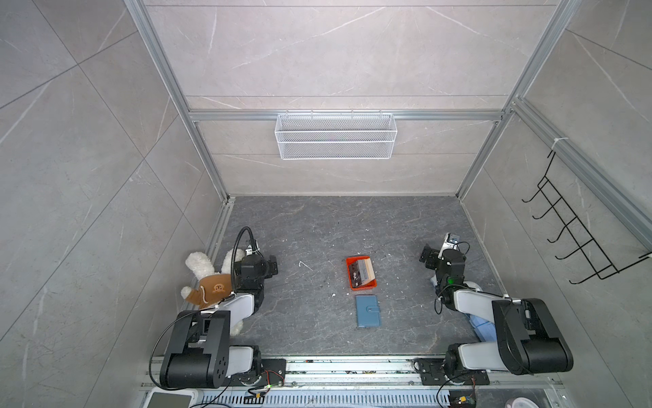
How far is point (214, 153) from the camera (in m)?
1.09
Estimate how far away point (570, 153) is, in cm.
67.2
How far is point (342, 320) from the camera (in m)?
0.85
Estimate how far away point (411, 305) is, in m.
0.89
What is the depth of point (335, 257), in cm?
100.9
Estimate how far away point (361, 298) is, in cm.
89.7
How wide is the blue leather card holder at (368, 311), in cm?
8.7
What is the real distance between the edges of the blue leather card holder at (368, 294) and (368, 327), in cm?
11.4
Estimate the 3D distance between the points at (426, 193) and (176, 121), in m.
1.14
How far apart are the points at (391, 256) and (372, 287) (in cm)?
16.9
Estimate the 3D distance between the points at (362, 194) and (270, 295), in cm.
65.6
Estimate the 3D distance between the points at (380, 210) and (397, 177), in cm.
18.3
